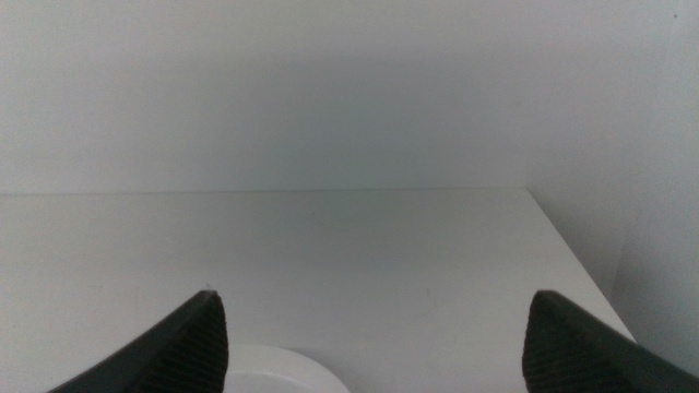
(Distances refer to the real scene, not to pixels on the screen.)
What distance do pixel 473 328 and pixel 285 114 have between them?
1.159ft

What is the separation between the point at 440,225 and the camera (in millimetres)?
573

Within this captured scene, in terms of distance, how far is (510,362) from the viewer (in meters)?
0.378

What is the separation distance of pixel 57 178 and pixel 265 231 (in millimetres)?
329

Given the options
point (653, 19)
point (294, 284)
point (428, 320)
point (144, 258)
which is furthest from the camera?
point (653, 19)

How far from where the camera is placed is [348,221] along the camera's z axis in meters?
0.584

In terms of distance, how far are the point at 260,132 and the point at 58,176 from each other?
11.30 inches

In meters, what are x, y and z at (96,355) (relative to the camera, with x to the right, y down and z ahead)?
(-0.197, 0.124, 0.385)

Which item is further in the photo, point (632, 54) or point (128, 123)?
point (128, 123)

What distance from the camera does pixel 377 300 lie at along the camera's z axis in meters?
0.448

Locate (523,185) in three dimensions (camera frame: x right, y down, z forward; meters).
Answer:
(0.232, -0.014, 0.662)

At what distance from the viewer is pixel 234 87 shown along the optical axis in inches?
24.12

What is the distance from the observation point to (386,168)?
65.5 cm

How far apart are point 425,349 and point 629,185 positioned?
43.0 cm

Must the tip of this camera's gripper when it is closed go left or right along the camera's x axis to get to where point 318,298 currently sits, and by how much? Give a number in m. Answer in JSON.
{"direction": "left", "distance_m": 0.036}

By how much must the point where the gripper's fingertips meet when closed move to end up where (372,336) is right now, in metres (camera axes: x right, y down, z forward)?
(0.012, 0.084, 0.286)

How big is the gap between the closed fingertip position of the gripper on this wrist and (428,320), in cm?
31.9

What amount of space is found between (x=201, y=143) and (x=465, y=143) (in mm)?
343

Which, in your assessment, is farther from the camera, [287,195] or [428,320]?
[287,195]

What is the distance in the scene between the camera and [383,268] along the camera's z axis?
1.624ft

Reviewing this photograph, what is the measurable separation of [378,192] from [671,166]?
0.347 meters

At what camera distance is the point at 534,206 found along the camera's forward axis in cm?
61.5

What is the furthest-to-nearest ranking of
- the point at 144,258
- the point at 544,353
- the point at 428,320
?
the point at 144,258
the point at 428,320
the point at 544,353

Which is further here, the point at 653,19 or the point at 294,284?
the point at 653,19

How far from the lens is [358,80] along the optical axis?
0.605 metres

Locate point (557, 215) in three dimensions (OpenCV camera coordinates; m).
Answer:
(0.284, 0.028, 0.680)

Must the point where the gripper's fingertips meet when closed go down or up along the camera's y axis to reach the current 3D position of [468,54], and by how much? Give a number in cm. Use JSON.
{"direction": "up", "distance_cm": 20.0}
